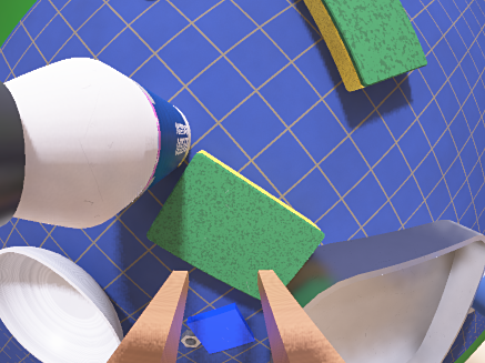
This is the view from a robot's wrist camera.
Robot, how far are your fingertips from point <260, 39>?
15.7 cm
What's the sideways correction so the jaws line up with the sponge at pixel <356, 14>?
9.3 cm right
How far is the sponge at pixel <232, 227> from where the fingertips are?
4.5 cm
